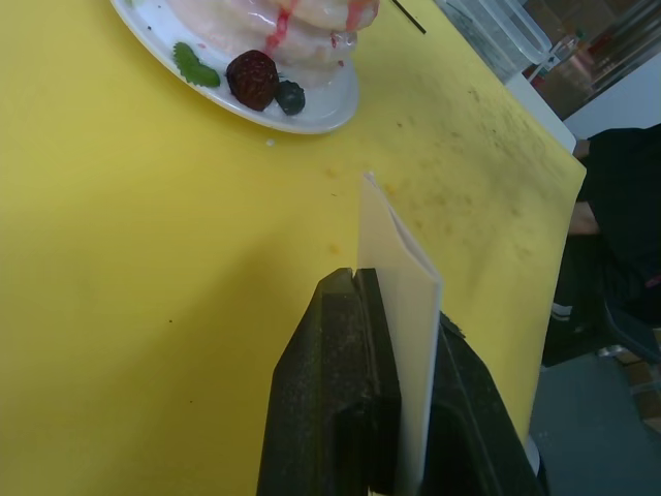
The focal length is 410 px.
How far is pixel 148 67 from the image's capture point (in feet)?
0.474

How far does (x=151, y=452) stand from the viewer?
0.089m

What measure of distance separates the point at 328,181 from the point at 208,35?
0.071 meters

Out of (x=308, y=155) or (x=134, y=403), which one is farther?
(x=308, y=155)

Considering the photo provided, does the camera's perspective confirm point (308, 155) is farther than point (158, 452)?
Yes

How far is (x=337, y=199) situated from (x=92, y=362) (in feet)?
0.355

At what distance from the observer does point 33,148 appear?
0.105 metres

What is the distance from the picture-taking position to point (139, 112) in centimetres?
13.3

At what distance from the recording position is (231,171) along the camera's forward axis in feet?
0.473

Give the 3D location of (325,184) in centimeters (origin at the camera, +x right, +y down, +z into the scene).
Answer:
(-0.3, -2.7, 17.2)

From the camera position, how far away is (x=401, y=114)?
248 mm

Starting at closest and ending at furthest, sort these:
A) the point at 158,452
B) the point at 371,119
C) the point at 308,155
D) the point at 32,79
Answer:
the point at 158,452, the point at 32,79, the point at 308,155, the point at 371,119

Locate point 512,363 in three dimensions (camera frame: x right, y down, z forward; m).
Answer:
(0.084, 0.053, 0.188)

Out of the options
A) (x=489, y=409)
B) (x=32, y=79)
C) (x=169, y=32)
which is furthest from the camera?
(x=169, y=32)

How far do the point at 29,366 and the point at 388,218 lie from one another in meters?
0.080

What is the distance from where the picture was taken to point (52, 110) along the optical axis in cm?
11.3

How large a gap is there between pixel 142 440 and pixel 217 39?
13.3 cm

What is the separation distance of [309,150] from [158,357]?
0.358 feet

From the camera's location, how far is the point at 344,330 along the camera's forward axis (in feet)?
0.220

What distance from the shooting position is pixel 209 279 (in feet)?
0.384

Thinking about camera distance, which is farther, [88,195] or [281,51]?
[281,51]

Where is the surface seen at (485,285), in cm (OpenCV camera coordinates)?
(7.9, 1.9, 20.8)

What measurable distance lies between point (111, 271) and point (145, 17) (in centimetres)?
9.4
